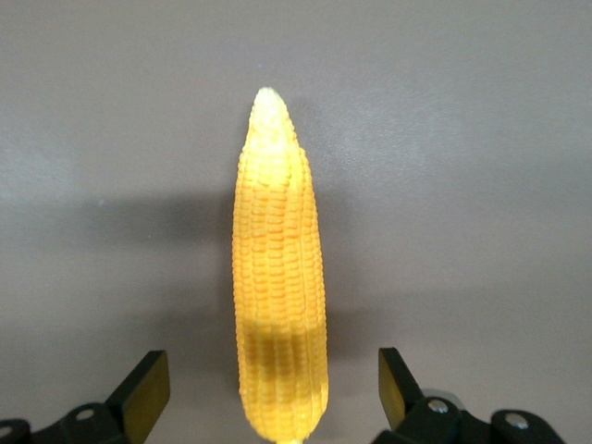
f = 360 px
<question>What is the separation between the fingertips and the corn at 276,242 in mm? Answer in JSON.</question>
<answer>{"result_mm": 51}</answer>
